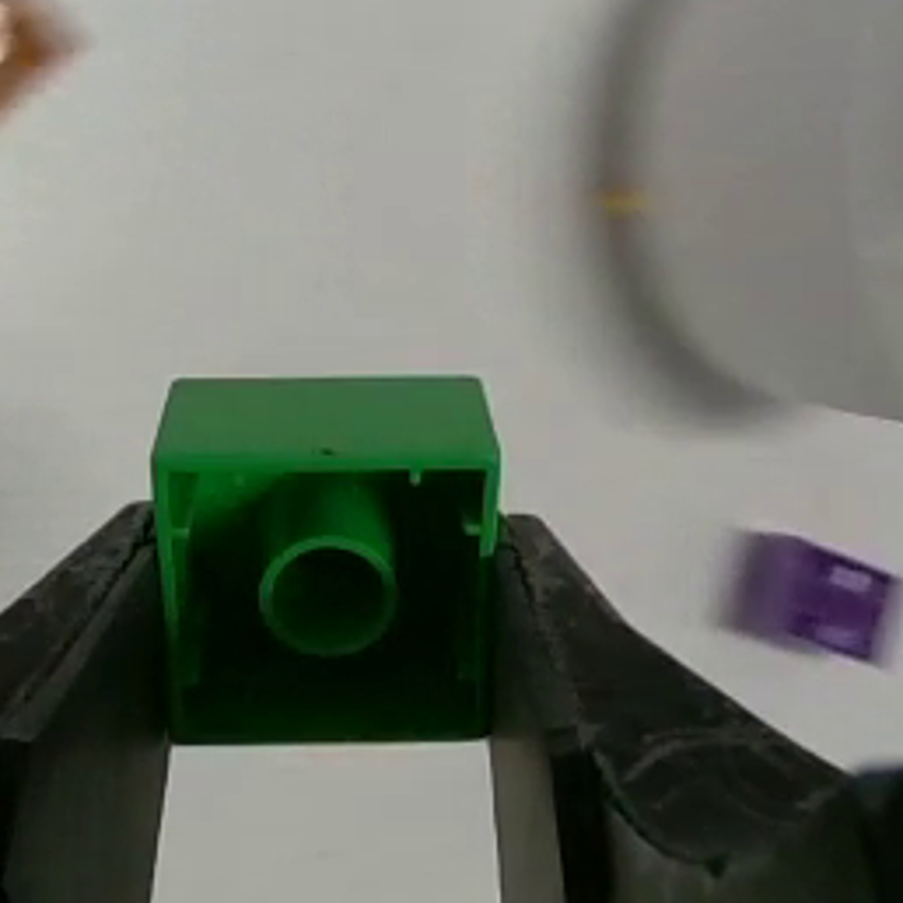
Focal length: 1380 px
Cutting the print down the middle and keeping only the left piece, would you still have most of the purple brick at pixel (803, 593)?
a: yes b: no
b
In a swap of the purple brick at pixel (803, 593) and the green brick at pixel (320, 505), is the green brick at pixel (320, 505)'s trip across the image toward the left or right?
a: left b: right
b
